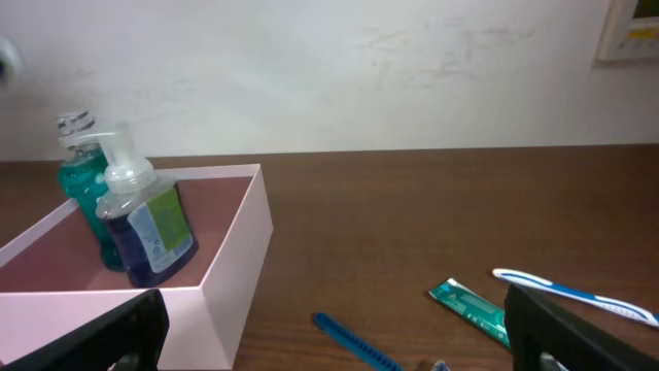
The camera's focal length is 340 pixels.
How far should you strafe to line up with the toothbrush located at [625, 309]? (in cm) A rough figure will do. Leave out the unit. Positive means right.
25
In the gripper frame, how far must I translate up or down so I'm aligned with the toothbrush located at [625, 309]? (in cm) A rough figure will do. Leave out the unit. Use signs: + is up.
-14
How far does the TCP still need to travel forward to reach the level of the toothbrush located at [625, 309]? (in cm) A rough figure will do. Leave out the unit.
14
